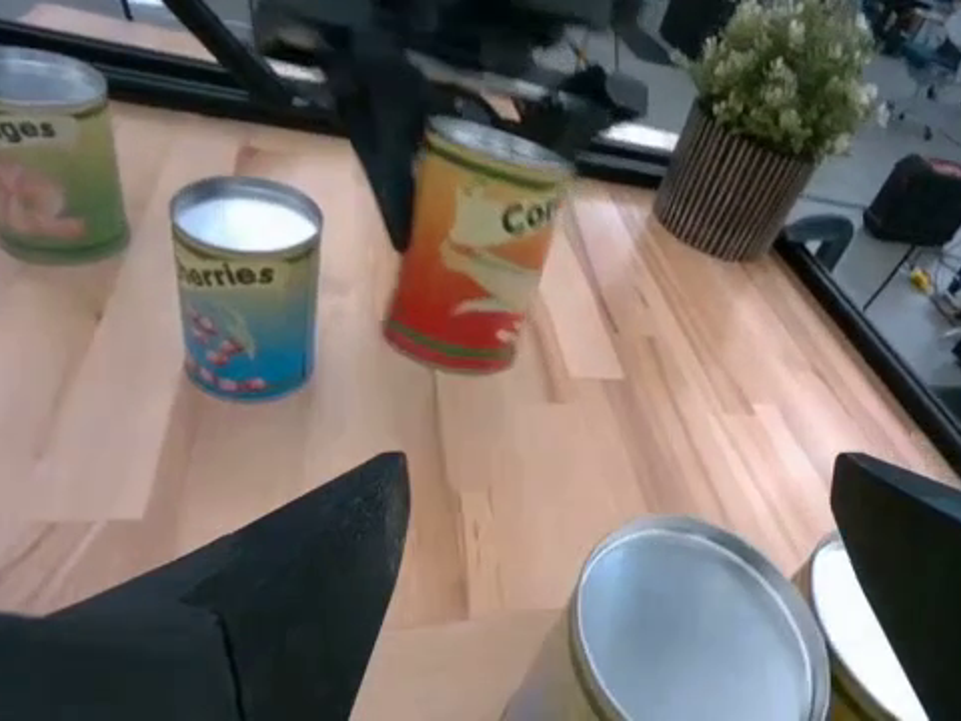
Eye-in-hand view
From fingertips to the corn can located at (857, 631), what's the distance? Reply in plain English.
Something like 0.114 m.
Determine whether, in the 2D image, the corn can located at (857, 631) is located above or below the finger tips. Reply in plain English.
The corn can located at (857, 631) appears below the finger tips in the 2D image.
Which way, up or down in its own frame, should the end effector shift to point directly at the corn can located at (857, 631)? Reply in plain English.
Move the gripper down.
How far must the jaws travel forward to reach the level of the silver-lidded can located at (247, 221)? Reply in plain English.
About 0.213 m, forward only.
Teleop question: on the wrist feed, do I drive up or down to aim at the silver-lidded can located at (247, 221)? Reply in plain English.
Needs to go up.
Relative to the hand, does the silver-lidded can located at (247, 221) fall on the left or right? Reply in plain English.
Should be left.
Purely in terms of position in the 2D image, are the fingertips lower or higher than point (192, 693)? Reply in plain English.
In the 2D image, the fingertips appear higher than point (192, 693).
